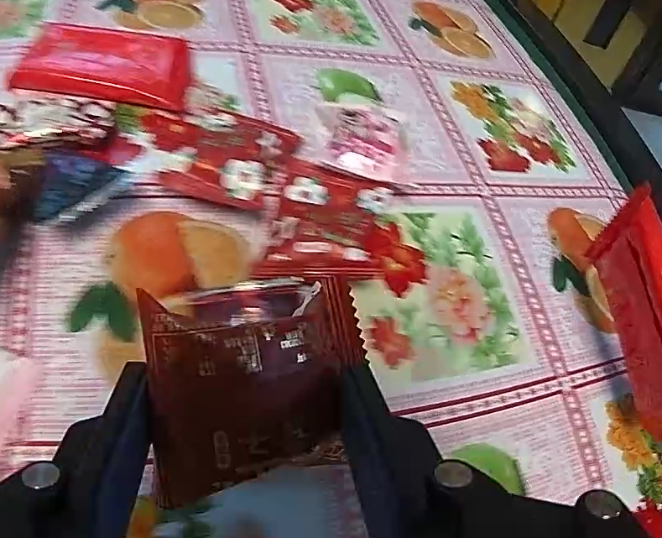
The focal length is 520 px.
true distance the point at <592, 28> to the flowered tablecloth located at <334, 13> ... 139.7 cm
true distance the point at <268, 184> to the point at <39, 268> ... 11.4 cm
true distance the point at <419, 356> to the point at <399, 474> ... 14.1 cm
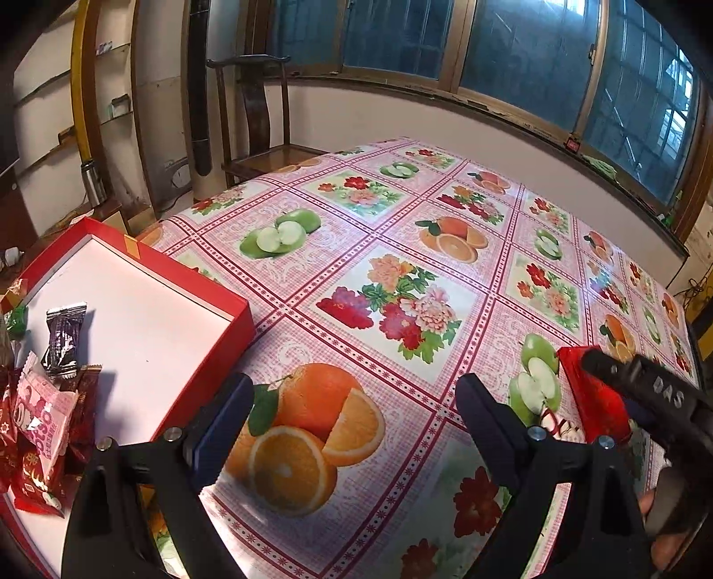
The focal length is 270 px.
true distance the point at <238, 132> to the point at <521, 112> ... 139.7 cm
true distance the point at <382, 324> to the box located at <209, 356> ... 11.2 cm
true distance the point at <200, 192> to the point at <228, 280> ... 181.9 cm
